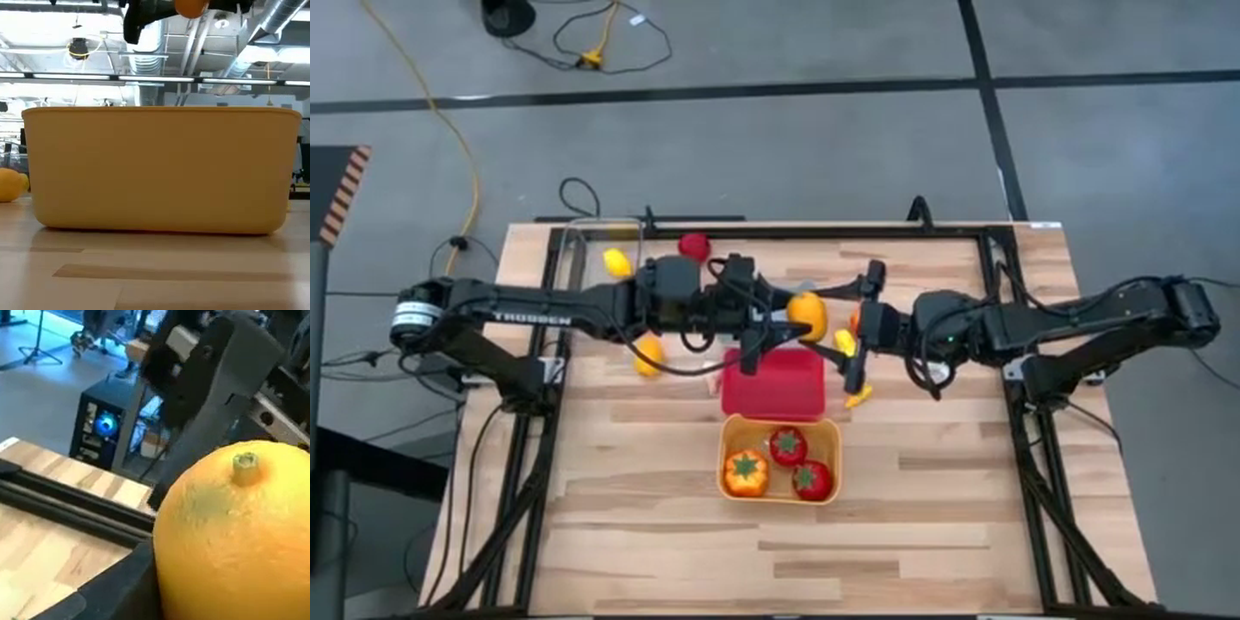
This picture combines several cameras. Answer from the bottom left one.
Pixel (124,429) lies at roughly 2.1 metres from the camera.
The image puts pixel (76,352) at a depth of 4.2 metres.
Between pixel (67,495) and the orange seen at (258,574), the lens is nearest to the orange seen at (258,574).
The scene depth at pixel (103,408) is 2.1 metres.
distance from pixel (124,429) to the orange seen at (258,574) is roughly 2.0 metres
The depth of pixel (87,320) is 4.2 metres.
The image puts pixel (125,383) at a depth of 2.5 metres.
